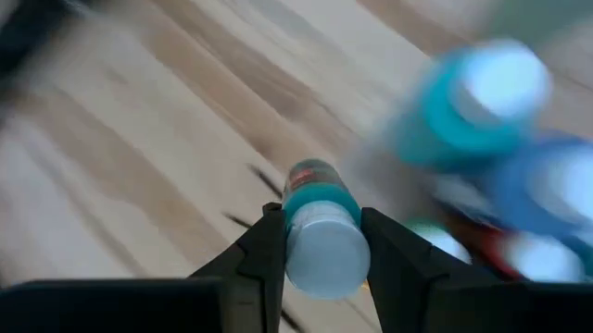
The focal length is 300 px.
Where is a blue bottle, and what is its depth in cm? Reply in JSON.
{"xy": [464, 126], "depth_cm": 13.8}
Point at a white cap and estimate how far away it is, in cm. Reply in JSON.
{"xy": [328, 252], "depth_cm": 8.9}
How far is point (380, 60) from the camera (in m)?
0.287
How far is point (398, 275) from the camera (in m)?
0.071
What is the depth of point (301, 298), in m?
0.287
